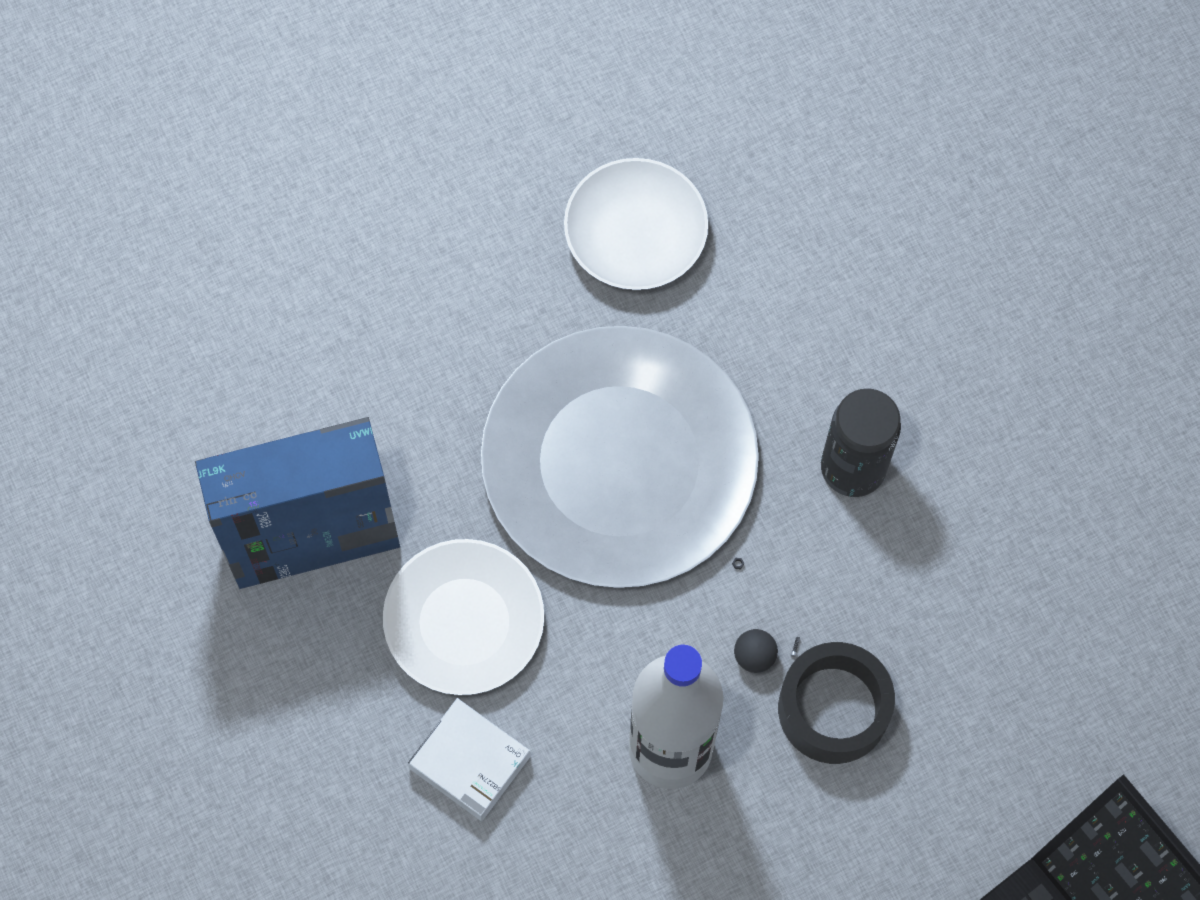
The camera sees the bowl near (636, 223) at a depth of 2.45 m.
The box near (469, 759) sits 2.25 m from the camera.
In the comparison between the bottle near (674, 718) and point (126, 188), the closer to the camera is the bottle near (674, 718).
